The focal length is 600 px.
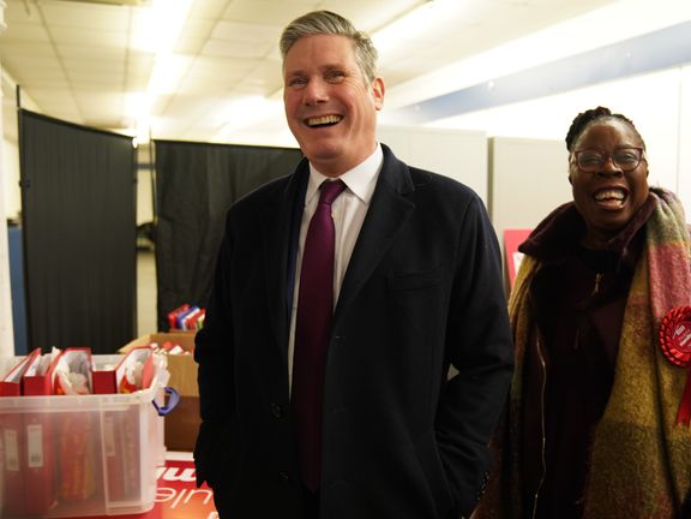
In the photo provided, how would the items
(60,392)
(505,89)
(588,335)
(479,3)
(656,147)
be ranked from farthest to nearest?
1. (505,89)
2. (479,3)
3. (656,147)
4. (60,392)
5. (588,335)

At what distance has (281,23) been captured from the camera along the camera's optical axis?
5210 millimetres

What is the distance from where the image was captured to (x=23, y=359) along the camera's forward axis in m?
1.79

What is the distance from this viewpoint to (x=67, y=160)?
2.71m

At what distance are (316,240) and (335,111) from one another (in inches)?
9.7

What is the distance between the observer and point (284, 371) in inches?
43.3

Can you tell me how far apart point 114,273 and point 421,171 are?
2.43 meters

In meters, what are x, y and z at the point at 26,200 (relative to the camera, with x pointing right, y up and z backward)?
(-1.20, 0.23, -2.36)

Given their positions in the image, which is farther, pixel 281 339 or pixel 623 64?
pixel 623 64

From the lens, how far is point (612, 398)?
1.25 meters

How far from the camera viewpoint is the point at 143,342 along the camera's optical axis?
2.49 metres

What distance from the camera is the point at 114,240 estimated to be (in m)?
3.21

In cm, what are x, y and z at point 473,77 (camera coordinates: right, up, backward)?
(132, 188, -613)

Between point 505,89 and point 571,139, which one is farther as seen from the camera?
point 505,89

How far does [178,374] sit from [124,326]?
148 centimetres

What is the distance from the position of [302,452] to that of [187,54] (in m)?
6.10

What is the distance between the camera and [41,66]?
7.00 m

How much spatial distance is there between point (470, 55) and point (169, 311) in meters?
4.28

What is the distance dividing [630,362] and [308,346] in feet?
2.24

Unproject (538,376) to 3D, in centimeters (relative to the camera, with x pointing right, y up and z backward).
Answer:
(44, -27, -136)

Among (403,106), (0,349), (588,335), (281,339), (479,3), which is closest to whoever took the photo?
(281,339)

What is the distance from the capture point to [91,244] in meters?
2.99
